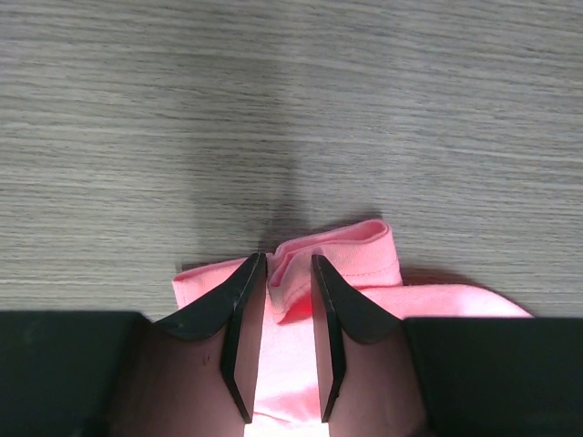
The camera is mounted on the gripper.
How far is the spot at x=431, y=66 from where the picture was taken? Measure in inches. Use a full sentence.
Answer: Looking through the camera, the spot at x=431, y=66 is about 4.9 in away.
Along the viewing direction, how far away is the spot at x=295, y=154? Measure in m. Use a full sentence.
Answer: The distance between the lens and the spot at x=295, y=154 is 0.134 m.
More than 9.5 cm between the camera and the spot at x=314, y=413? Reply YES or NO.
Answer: YES
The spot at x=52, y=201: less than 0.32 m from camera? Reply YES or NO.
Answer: YES
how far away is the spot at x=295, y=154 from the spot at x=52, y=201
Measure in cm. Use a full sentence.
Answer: Between the spot at x=52, y=201 and the spot at x=295, y=154, the distance is 9.4 cm.
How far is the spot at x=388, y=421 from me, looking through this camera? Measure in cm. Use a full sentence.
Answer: The range from the camera to the spot at x=388, y=421 is 4.5 cm.
